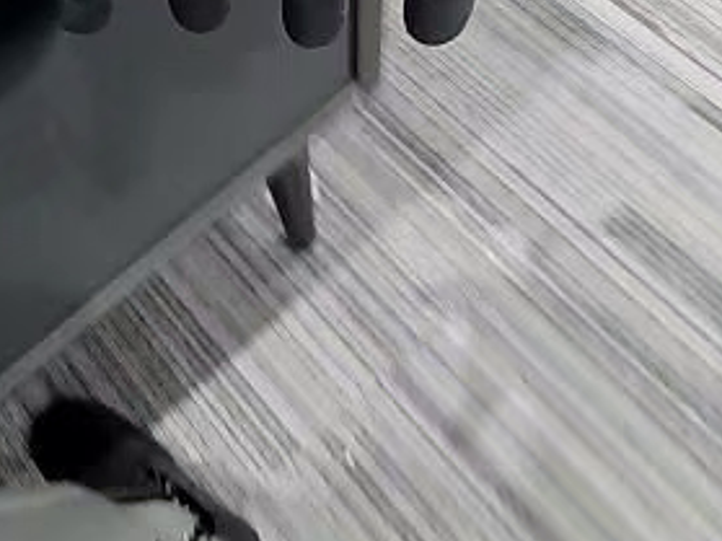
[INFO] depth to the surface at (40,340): 37.7cm
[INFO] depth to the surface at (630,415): 59.6cm
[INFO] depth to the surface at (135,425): 57.8cm
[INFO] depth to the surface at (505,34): 71.4cm
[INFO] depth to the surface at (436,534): 56.7cm
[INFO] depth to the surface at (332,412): 59.6cm
